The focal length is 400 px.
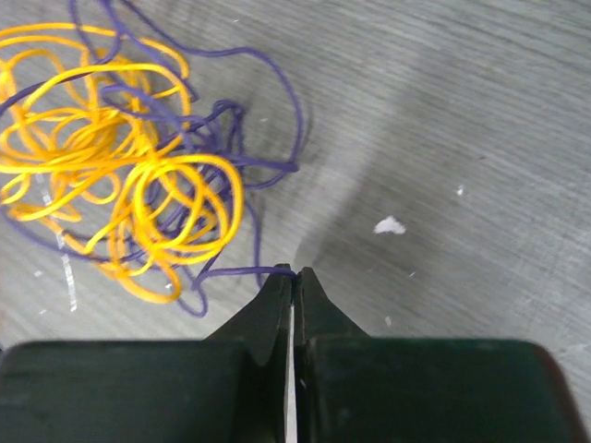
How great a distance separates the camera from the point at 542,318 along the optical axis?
0.13m

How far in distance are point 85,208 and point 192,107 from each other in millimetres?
82

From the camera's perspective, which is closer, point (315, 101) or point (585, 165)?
point (585, 165)

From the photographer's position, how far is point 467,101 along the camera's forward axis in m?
0.13

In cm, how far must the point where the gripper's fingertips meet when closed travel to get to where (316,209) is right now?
2.7

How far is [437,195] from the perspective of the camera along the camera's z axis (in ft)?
0.46

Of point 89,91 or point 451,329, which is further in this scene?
point 89,91

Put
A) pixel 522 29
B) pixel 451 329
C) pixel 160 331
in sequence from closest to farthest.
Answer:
pixel 522 29, pixel 451 329, pixel 160 331

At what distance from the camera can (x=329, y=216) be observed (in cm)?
15.5

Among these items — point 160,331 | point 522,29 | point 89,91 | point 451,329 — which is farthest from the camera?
point 160,331

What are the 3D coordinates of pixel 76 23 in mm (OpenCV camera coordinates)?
(-98, -88, 179)

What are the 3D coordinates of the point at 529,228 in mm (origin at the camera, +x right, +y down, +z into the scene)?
(77, 2, 130)

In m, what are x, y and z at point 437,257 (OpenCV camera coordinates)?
(0.051, 0.013, 0.143)

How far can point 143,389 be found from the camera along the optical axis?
0.03 meters

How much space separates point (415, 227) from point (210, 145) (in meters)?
0.08

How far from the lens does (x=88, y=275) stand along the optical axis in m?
0.21

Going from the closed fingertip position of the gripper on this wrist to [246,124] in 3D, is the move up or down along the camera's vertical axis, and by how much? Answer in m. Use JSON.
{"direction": "up", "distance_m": 0.059}

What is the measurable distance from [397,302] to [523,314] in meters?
0.04

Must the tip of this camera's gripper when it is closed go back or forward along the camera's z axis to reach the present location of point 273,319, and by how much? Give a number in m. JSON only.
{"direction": "back", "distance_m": 0.058}

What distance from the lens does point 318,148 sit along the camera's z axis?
0.15m

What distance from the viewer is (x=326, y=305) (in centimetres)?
10.2

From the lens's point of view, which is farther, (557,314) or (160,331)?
(160,331)

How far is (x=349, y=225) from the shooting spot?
6.01 inches

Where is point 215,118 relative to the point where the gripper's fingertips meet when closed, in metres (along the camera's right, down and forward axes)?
(-0.031, -0.061, 0.013)

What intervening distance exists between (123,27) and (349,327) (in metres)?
0.16

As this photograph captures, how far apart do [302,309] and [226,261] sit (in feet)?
0.28

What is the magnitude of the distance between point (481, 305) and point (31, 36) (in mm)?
218
